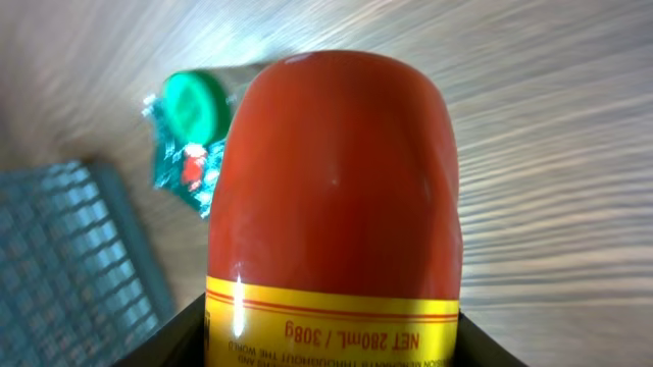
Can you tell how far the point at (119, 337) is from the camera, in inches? Its depth is about 20.6 in.
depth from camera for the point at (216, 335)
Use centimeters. About 6.8 cm from the camera.
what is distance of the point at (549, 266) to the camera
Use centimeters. About 26.3 cm from the camera.
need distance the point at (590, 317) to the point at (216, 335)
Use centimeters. approx 31.3 cm
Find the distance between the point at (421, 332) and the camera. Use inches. I'd say 2.4 in.
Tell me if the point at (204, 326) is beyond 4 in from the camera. no
